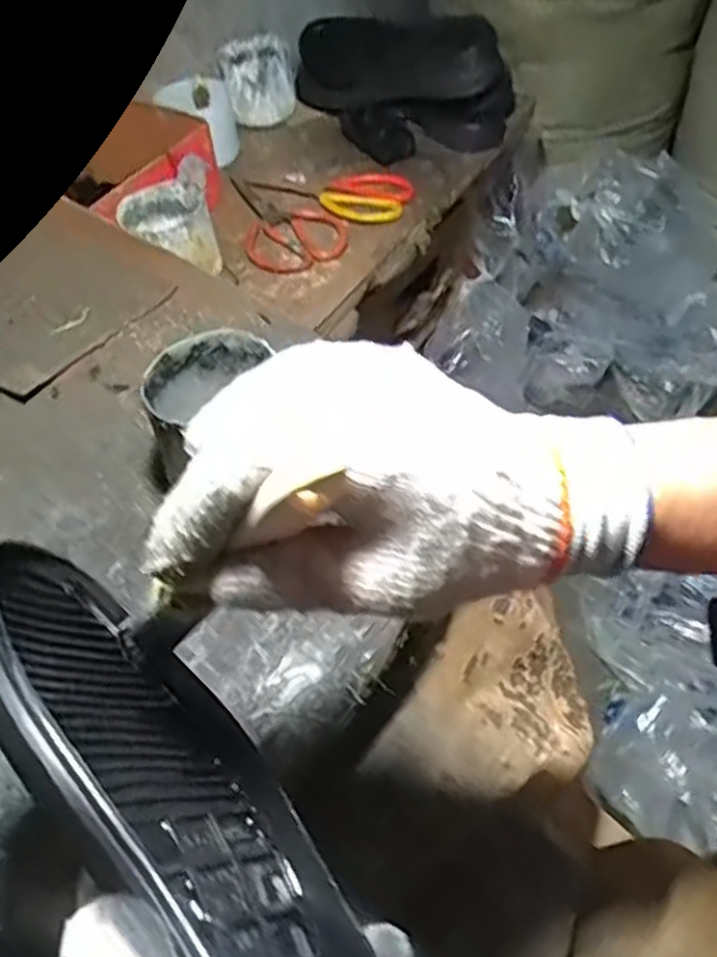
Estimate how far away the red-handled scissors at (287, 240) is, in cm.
82.4
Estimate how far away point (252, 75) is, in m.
0.953
